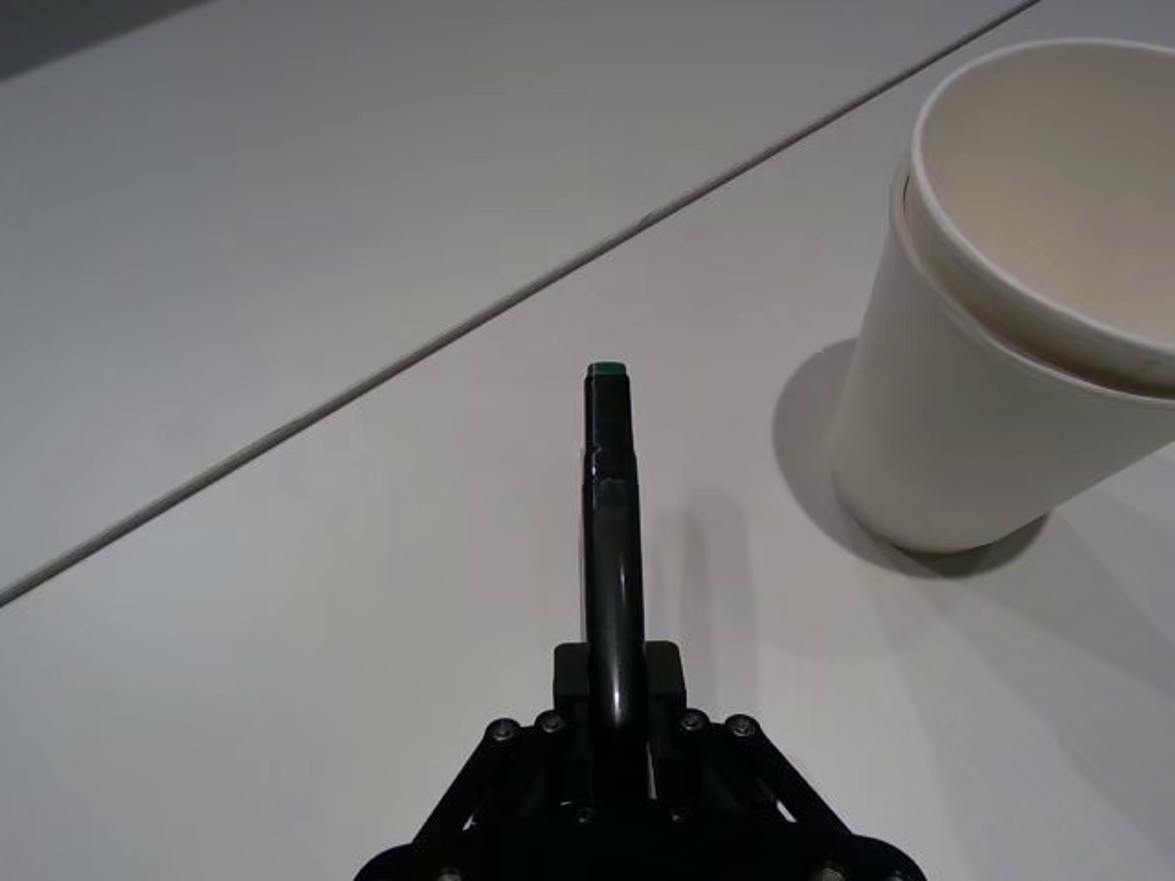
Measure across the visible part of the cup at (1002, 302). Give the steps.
True span ≈ 13.4 cm
Edge pixels: (1002, 52), (1002, 535)
Apparent span = 535 - 52 = 483 px
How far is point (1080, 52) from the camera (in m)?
0.164
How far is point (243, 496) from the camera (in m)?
0.256
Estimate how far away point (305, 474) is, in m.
0.264
